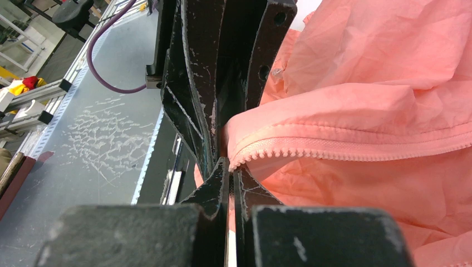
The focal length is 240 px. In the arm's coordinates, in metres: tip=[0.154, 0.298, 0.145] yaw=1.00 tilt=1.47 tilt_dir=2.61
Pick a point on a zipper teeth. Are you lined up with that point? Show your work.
Zipper teeth: pixel (245, 156)
Where the gripper would land, going straight down: (283, 214)
Error right in the picture ≈ 0.019 m (measured in the arm's xy plane; from this camera angle, the point appears left of the landing spot)
Error up in the picture ≈ -0.014 m (measured in the arm's xy plane; from this camera angle, the point appears above the landing spot)
Picture right, in the arm's axes = (cos(yaw), sin(yaw)) = (cos(1.00), sin(1.00)) = (0.540, 0.841)
Picture up, in the arm's axes = (-sin(yaw), cos(yaw)) = (-0.841, 0.540)
Move = error right * picture right + error up * picture up = 0.019 * (0.540, 0.841) + (-0.014) * (-0.841, 0.540) = (0.022, 0.008) m
Target = tip + move = (0.154, 0.298) + (0.022, 0.008) = (0.176, 0.306) m
Length of the move = sqrt(0.022^2 + 0.008^2) = 0.023 m
Lined up (within 0.02 m)? 0.023 >= 0.02, so no
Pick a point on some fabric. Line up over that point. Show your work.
Fabric: pixel (361, 141)
Where the gripper would land, going straight down: (283, 214)
Error right in the picture ≈ 0.072 m
Error up in the picture ≈ -0.005 m (measured in the arm's xy plane; from this camera angle, the point appears above the landing spot)
Picture right, in the arm's axes = (cos(yaw), sin(yaw)) = (cos(1.00), sin(1.00)) = (0.540, 0.841)
Picture up, in the arm's axes = (-sin(yaw), cos(yaw)) = (-0.841, 0.540)
Move = error right * picture right + error up * picture up = 0.072 * (0.540, 0.841) + (-0.005) * (-0.841, 0.540) = (0.043, 0.058) m
Target = tip + move = (0.154, 0.298) + (0.043, 0.058) = (0.197, 0.356) m
Length of the move = sqrt(0.043^2 + 0.058^2) = 0.072 m
Already lined up (within 0.02 m)? 0.072 >= 0.02, so no
